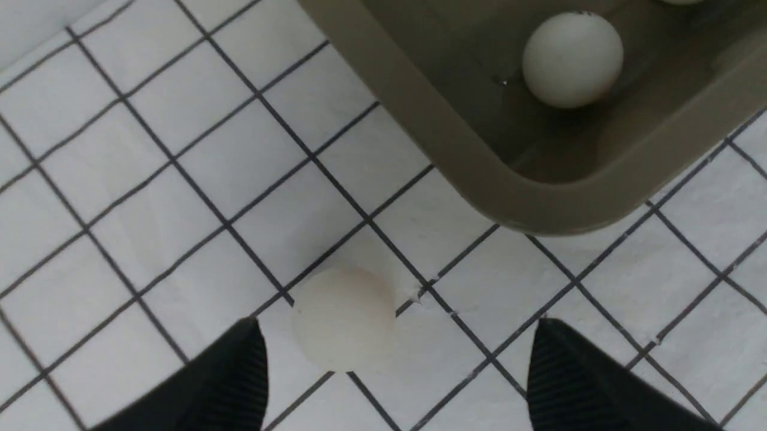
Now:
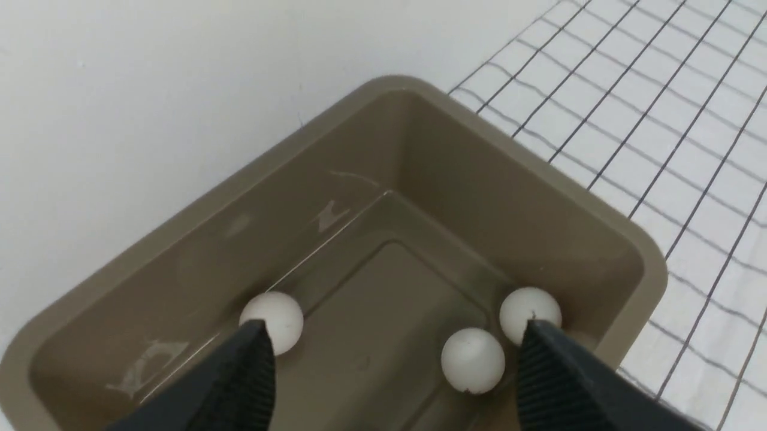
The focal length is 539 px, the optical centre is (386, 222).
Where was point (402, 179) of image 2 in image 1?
out of view
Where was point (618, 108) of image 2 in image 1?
out of view
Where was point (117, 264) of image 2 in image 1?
out of view
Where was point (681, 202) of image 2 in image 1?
out of view
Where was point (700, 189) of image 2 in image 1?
out of view
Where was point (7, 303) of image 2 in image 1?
out of view
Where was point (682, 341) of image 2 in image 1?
out of view
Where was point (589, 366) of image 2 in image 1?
on the gripper
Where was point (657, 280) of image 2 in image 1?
out of view
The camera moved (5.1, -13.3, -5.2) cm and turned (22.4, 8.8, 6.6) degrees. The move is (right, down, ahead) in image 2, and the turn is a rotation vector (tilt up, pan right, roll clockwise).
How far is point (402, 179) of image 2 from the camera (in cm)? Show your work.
Match in image 1: out of view, so can't triangulate
Depth by eye ≈ 42.8 cm
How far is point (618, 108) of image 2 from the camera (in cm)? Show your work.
Match in image 1: out of view, so can't triangulate
Depth by eye ≈ 51.0 cm
